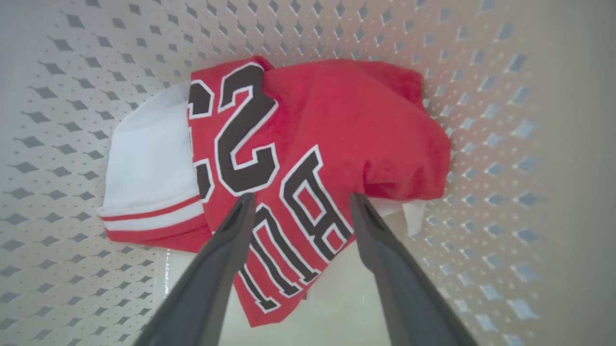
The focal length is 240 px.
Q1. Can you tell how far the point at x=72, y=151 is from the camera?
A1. Around 4.9 inches.

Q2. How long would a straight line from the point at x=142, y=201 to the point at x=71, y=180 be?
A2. Around 1.5 inches.

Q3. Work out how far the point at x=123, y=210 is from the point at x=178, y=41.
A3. Roughly 4.4 inches.

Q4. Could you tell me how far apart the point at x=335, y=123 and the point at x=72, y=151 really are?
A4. Around 5.7 inches.

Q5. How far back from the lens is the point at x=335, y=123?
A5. Roughly 4.4 inches from the viewpoint.

